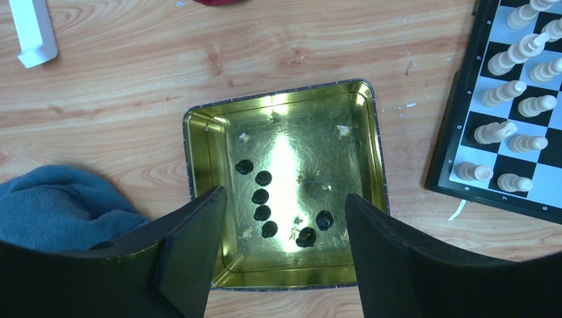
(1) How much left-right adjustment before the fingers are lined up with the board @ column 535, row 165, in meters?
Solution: right by 0.21m
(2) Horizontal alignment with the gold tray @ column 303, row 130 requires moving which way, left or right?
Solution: right
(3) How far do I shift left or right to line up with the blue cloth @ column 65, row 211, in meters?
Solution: left by 0.21m
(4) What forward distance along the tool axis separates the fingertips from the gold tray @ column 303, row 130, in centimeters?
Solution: 13cm
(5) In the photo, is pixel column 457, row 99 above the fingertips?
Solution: yes
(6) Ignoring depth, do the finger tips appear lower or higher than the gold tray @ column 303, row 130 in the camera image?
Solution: lower
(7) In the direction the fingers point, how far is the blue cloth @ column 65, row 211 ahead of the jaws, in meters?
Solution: 0.05m
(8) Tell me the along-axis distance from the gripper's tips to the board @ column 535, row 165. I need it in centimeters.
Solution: 8cm
